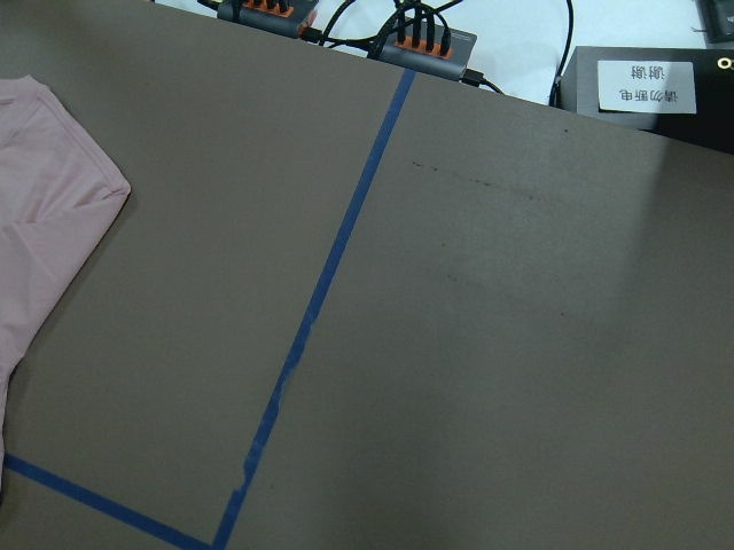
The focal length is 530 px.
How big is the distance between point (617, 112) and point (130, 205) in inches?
16.53

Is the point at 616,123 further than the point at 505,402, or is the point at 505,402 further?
the point at 616,123

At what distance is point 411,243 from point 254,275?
12.5cm

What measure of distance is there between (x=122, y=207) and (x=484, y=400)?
328 mm

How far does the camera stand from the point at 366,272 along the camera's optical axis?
0.408 metres

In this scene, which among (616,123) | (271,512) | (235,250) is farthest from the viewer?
(616,123)

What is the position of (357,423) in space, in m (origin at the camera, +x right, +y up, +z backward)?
(-0.008, -0.108, -0.383)

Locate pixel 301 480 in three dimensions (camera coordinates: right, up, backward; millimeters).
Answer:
(-48, -148, -377)

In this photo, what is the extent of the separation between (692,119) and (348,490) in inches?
16.17

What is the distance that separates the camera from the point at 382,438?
0.379 m

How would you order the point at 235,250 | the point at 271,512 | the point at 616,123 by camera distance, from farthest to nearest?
the point at 616,123, the point at 235,250, the point at 271,512

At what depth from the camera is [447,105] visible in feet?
1.424

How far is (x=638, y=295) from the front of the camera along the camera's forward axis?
386mm

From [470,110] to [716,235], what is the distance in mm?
207

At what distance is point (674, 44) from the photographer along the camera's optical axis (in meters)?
0.535

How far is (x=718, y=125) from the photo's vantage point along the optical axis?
1.456ft

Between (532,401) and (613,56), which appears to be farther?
(613,56)

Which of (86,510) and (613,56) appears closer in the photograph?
(86,510)

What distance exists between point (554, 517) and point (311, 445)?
0.173 meters

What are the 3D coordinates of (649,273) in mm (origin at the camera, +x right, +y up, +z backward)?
(206, 0, -389)

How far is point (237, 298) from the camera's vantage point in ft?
1.353

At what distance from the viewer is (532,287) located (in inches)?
15.52

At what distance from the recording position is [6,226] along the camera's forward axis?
44.6cm
